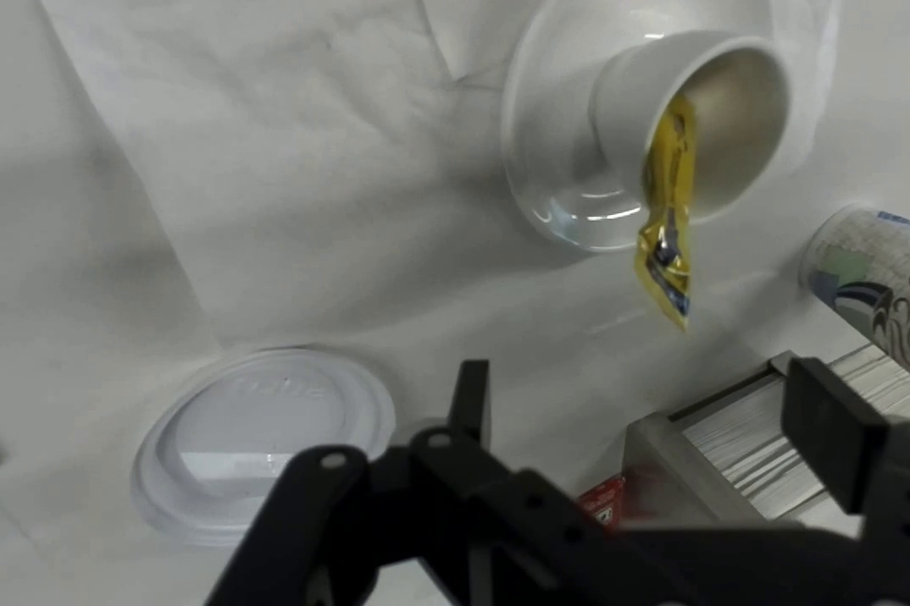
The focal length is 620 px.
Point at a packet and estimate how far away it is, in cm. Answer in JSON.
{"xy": [671, 196], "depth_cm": 19.1}
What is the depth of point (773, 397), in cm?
41.0
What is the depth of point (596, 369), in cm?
33.3
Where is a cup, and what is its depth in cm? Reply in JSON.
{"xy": [637, 107], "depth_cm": 19.7}
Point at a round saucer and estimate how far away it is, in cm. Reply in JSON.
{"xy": [543, 140], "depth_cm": 22.2}
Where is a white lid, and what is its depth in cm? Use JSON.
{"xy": [275, 421], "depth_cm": 24.1}
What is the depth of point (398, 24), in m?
0.185
